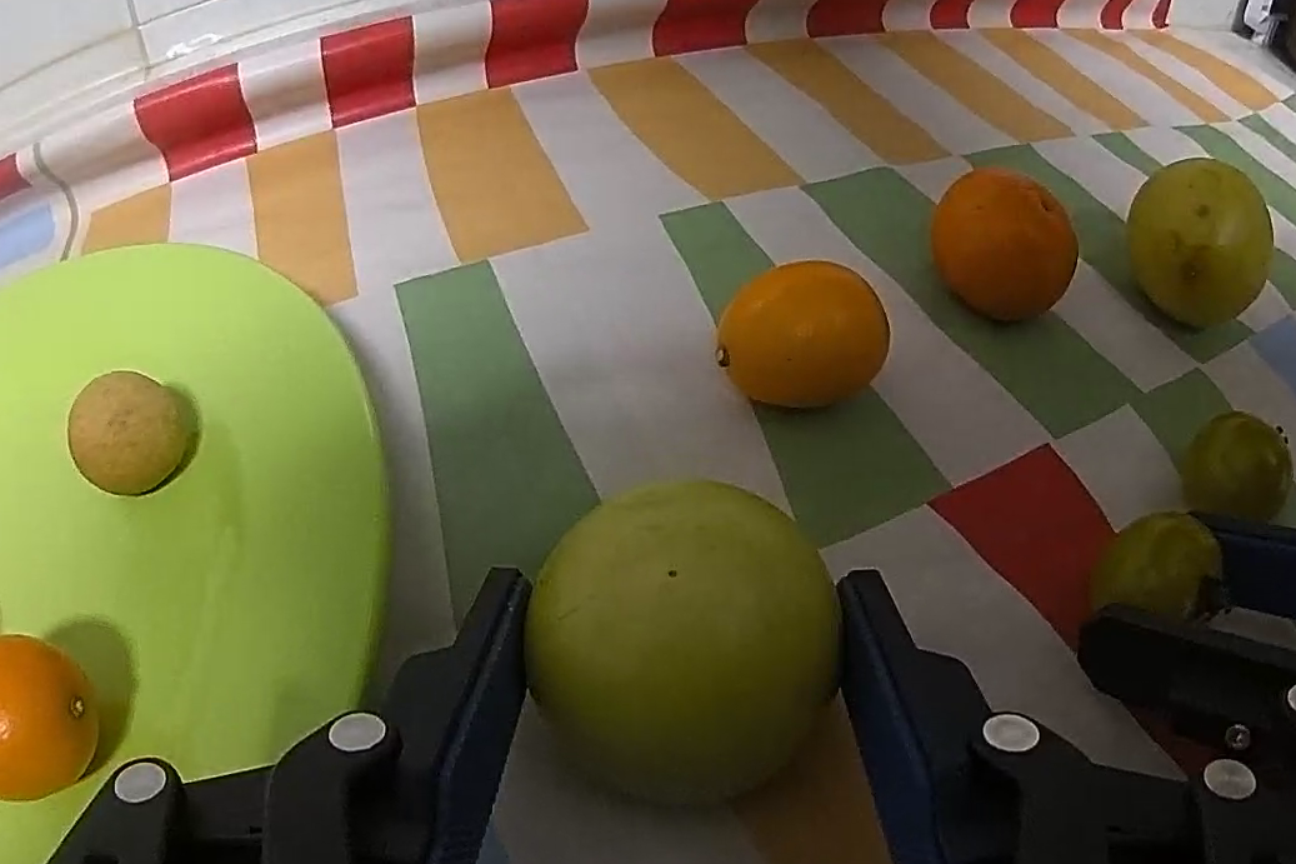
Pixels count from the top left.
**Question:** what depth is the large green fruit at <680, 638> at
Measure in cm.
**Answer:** 9.3

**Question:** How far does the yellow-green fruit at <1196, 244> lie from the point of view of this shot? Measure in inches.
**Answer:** 6.8

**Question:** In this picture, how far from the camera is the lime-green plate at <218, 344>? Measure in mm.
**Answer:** 163

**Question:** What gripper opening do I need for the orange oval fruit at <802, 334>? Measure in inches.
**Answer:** 1.5

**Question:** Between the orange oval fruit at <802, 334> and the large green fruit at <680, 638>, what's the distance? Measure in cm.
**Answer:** 8.2

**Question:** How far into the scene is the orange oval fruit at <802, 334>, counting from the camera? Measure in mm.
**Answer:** 158

